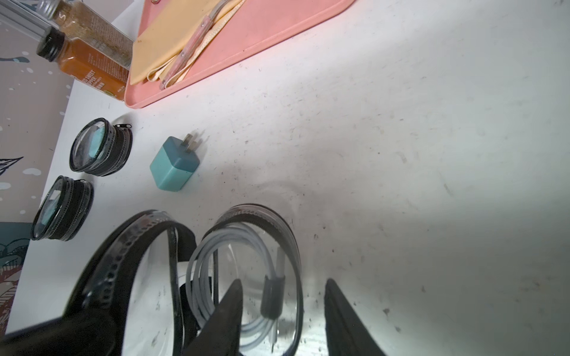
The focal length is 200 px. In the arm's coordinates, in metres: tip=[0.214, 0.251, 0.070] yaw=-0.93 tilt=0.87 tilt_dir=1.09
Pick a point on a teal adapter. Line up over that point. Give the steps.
Teal adapter: pixel (174, 168)
Going straight down, the gripper lands at: (322, 272)
Gap right in the image: about -0.148 m
Gap up in the image: about 0.089 m
Image right, in the arm's axes = (cos(yaw), sin(yaw)) = (cos(-0.93), sin(-0.93)) = (0.598, -0.802)
Image up, in the arm's axes = (-sin(yaw), cos(yaw)) = (0.802, 0.598)
Move = gap right * image right + gap up * image up = -0.148 * (0.598, -0.802) + 0.089 * (0.802, 0.598) = (-0.017, 0.172) m
Goal = tip + move = (0.214, 0.251) + (-0.017, 0.172) = (0.197, 0.423) m
Distance to move = sqrt((-0.017)^2 + 0.172^2) = 0.173 m
Already lined up (within 0.02 m)? 0.173 >= 0.02, so no
